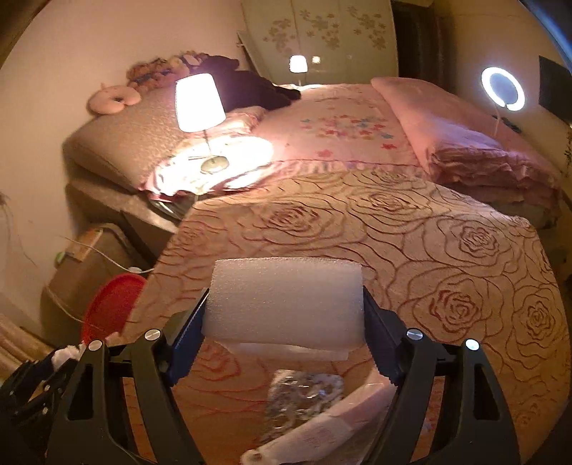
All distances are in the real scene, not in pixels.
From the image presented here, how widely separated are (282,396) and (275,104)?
147.4 centimetres

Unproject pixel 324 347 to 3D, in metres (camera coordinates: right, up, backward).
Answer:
(0.018, -0.050, -0.089)

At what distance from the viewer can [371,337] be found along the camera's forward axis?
0.276 feet

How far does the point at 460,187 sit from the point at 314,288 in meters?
0.657

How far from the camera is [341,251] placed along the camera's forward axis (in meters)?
0.235

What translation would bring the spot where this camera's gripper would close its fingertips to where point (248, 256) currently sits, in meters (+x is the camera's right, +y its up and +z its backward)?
(-0.041, 0.013, -0.119)

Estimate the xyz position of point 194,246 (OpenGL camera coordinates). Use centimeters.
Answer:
(-11.6, -1.5, -27.0)

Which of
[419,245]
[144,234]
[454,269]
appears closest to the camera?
[454,269]

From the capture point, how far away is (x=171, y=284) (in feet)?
0.763

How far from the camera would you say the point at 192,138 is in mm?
1000

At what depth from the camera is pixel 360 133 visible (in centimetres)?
78.6

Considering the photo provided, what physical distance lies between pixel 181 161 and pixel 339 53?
3.044 metres

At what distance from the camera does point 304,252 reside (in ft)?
0.791

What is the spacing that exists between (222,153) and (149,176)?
336mm

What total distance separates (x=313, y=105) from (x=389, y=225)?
1236mm

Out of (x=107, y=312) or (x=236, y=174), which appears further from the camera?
(x=236, y=174)

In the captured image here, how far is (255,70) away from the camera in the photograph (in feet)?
8.390

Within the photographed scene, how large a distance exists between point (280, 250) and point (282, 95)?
4.684 feet

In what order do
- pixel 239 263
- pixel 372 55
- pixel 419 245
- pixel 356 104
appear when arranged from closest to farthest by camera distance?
pixel 239 263 → pixel 419 245 → pixel 356 104 → pixel 372 55

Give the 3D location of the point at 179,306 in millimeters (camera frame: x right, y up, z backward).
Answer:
(-114, -77, -212)

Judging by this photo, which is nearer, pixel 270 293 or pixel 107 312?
pixel 270 293

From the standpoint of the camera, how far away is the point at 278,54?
2.497 m

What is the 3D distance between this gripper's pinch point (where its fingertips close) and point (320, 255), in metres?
0.113

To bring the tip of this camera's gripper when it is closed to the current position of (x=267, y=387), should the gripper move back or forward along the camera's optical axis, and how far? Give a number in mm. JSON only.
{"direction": "forward", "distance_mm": 20}

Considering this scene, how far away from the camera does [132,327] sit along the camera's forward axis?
0.195m

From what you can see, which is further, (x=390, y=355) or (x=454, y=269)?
(x=454, y=269)

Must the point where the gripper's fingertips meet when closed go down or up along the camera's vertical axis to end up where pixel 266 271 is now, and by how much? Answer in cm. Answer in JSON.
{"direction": "up", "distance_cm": 1.9}
